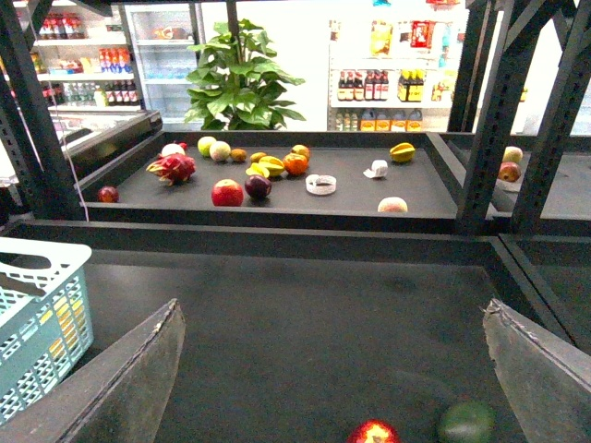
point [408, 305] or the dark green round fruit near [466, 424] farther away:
point [408, 305]
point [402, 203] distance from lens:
99.0 cm
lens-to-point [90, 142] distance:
119.0 cm
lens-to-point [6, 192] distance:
92.7 cm
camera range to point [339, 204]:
108.3 cm
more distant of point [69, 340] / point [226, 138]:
point [226, 138]
